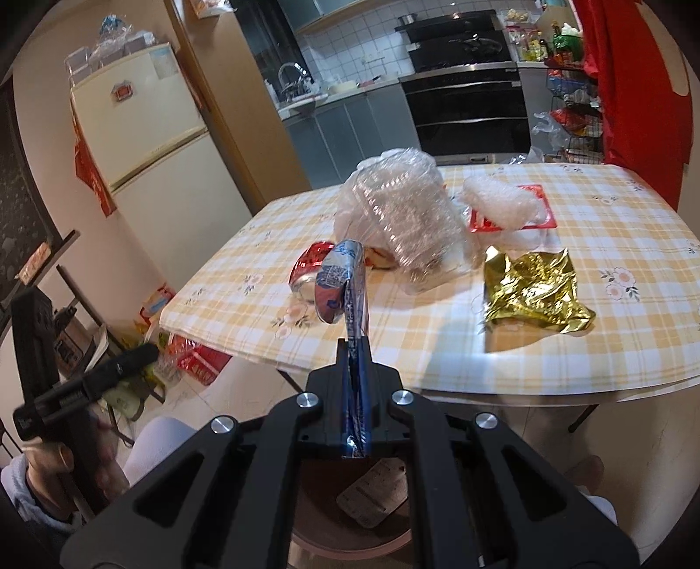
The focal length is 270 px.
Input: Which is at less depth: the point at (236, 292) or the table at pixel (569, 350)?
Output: Looks like the table at pixel (569, 350).
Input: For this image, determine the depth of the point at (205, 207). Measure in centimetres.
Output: 93.2 centimetres, roughly.
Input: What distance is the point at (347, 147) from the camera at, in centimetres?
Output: Close to 169.4 centimetres.
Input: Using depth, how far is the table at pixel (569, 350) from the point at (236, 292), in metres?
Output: That's roughly 0.547 metres.
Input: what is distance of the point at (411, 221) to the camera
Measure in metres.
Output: The camera is 0.324 metres from the point at (411, 221).
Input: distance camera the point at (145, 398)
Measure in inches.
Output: It's about 40.9 inches away.
